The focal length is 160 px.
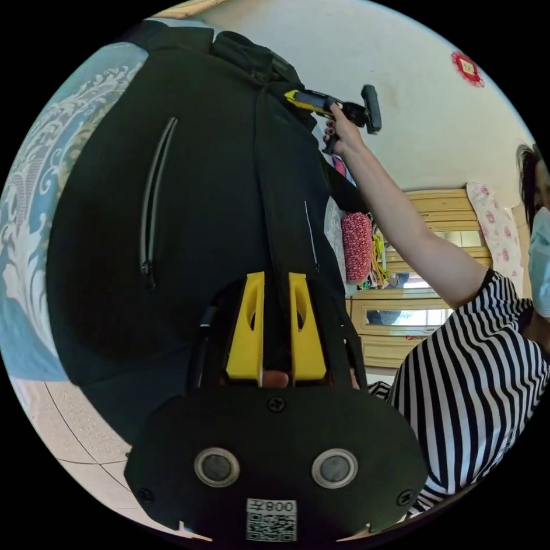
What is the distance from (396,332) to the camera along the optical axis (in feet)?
5.528

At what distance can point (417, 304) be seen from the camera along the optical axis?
154.5cm

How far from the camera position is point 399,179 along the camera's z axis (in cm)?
141.8

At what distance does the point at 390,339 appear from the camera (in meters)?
1.727

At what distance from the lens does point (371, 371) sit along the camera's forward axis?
5.866 ft

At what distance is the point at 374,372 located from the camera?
1.742 m

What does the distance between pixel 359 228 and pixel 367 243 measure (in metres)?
0.116

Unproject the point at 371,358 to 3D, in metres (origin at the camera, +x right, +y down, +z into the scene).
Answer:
(1.336, 1.144, 1.843)

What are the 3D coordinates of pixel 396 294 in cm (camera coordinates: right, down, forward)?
(152.1, 22.6, 171.7)

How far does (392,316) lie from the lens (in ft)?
5.693

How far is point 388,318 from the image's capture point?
1.765 meters

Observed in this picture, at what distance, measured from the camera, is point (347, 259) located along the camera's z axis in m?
0.943

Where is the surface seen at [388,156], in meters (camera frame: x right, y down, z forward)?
(1.070, -1.147, 1.104)
